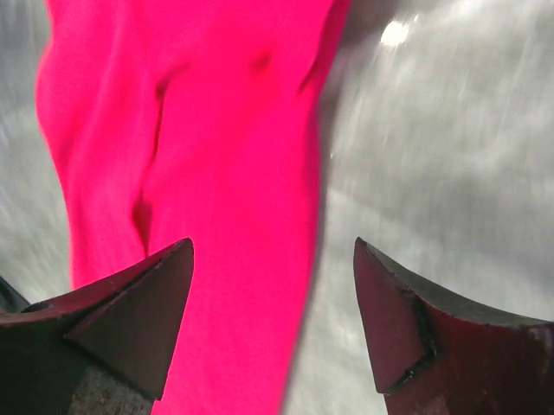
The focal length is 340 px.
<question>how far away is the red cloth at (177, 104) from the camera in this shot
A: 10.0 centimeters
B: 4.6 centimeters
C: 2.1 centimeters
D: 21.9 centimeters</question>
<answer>D</answer>
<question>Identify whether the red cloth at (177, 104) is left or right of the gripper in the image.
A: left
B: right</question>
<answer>A</answer>
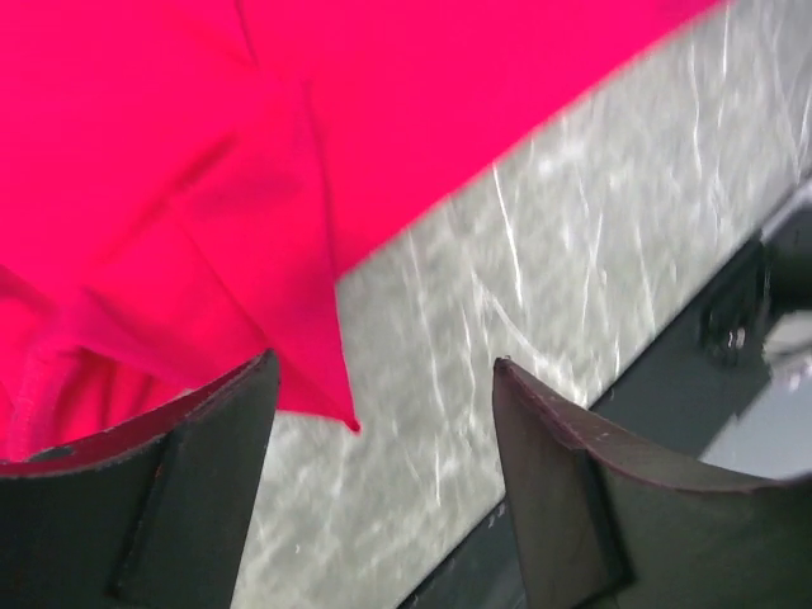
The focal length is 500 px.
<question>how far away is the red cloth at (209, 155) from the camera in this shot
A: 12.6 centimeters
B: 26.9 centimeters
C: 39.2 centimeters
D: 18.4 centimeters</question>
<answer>B</answer>
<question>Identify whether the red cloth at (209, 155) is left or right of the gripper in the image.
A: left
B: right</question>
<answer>A</answer>
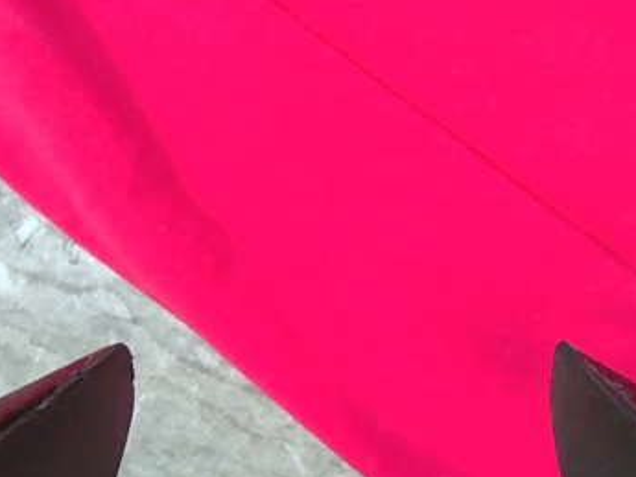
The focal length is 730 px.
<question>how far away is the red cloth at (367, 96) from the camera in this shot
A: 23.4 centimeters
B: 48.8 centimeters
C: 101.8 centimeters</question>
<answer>A</answer>
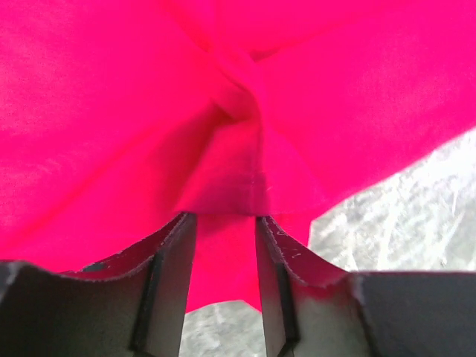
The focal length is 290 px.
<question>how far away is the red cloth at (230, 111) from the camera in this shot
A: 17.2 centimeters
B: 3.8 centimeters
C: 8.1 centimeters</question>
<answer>A</answer>
